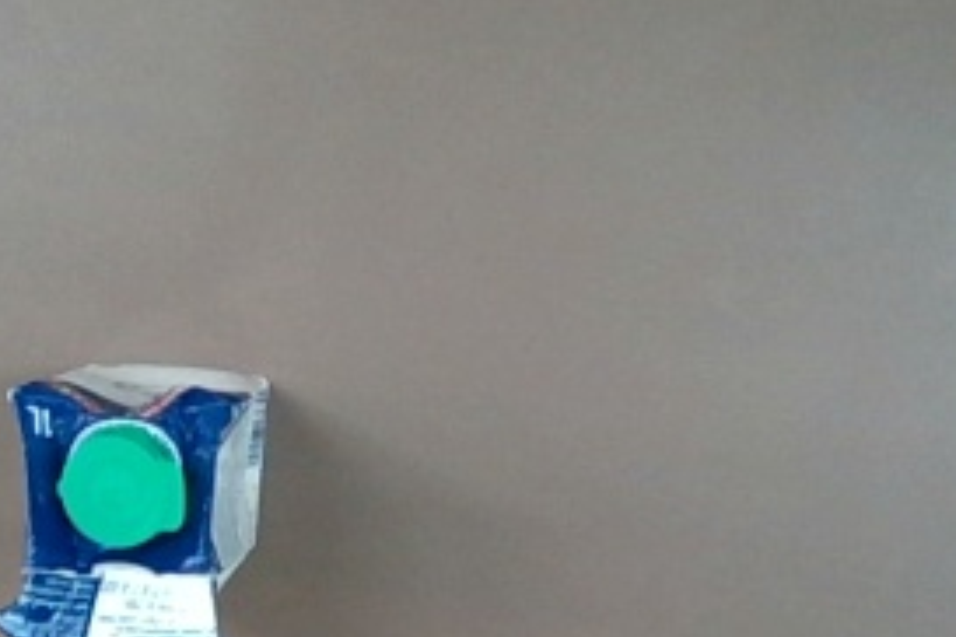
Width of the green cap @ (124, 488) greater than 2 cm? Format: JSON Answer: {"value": true}
